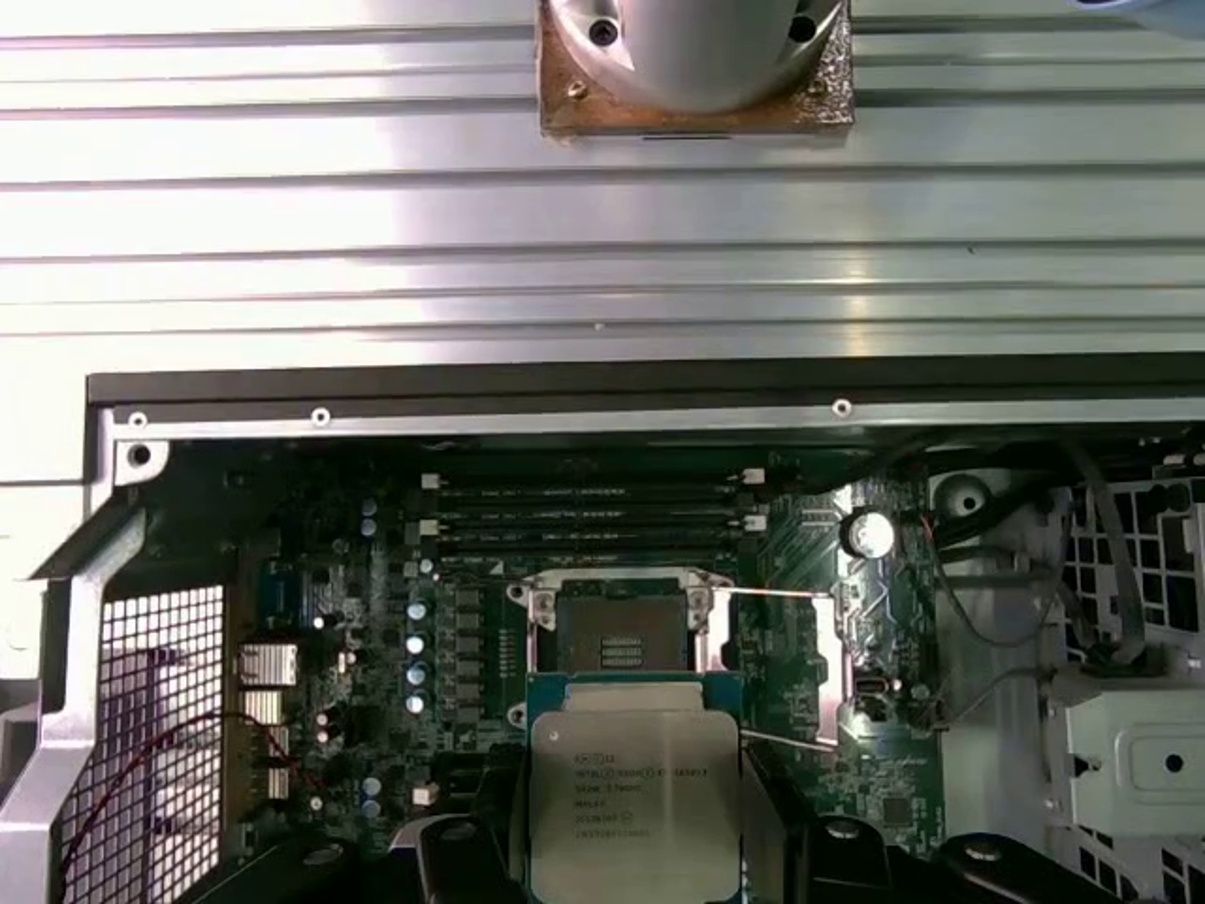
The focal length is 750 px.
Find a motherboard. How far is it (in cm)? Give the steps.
Pixel: (437, 579)
Endpoints: (243, 645), (936, 650)
Apparent size = √((936 - 243)² + (650 - 645)²) = 693 px
True size ≈ 30.3 cm
Depth = focal length · true size / apparent size = 750 · 30.3 / 693 = 32.8 cm
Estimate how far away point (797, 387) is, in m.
0.195
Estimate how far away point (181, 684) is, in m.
0.275
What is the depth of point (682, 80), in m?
0.350
